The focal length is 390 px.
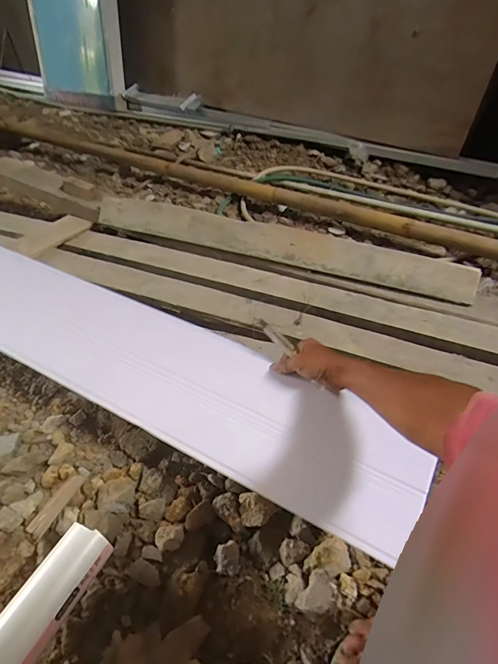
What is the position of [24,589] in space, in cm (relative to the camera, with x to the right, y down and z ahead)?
(-30.7, 35.3, 52.9)

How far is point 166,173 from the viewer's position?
66.96 inches

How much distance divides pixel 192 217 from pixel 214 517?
33.10 inches

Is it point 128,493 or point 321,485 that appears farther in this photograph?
point 128,493

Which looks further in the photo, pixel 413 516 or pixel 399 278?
pixel 399 278

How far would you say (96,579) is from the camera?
616 millimetres

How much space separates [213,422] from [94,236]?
882 millimetres

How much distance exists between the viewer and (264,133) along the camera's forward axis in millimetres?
2101

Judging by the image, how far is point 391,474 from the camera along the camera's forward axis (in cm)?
57.5

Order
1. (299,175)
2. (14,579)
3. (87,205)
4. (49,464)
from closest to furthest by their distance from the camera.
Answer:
(14,579)
(49,464)
(87,205)
(299,175)

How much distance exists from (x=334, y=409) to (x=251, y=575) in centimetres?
30.8

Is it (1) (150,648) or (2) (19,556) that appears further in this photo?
(2) (19,556)

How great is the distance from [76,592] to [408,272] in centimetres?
98.1

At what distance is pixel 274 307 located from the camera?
0.95 m

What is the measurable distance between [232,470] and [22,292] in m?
0.63

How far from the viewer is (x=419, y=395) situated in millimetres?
463

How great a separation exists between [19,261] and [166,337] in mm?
463

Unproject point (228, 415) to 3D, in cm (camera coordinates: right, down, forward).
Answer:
(-3.5, 14.0, 65.0)

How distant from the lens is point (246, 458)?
2.000 ft

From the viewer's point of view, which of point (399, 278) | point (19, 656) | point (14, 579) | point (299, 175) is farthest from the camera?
point (299, 175)

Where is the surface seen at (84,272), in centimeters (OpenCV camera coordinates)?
(-46.4, -16.6, 108.5)

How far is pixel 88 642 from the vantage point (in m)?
0.56

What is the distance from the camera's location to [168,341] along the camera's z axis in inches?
28.98
